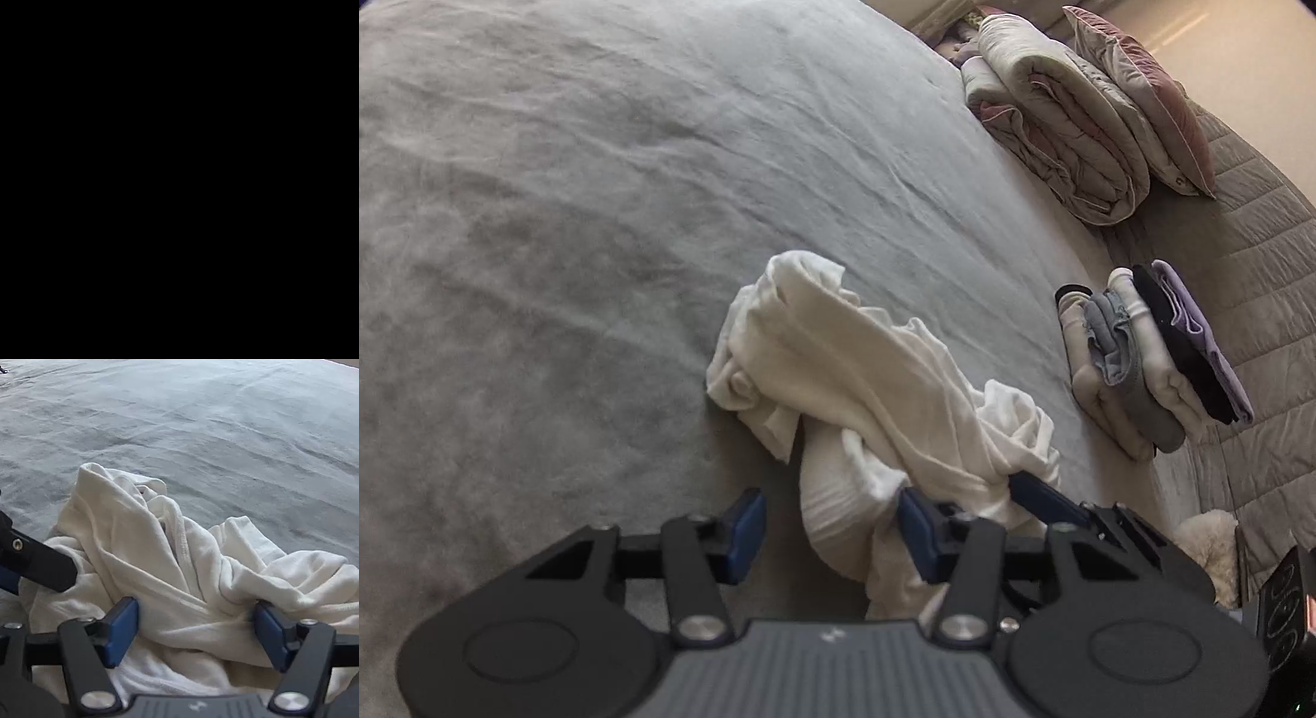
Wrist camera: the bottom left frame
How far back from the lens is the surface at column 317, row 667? Approx. 6.7 cm
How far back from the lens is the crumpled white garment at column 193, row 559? Approx. 16.8 cm
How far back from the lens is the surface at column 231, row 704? Approx. 5.7 cm
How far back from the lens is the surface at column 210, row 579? Approx. 15.6 cm
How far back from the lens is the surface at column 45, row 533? Approx. 25.5 cm
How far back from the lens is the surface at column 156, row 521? Approx. 16.5 cm
